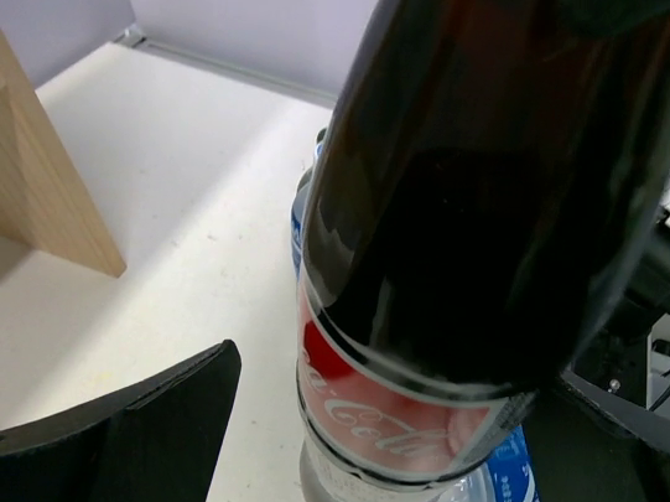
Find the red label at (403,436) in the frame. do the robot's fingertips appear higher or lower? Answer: higher
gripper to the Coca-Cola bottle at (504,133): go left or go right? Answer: right
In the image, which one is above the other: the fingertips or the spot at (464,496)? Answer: the fingertips
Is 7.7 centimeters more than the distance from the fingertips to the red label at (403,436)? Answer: yes
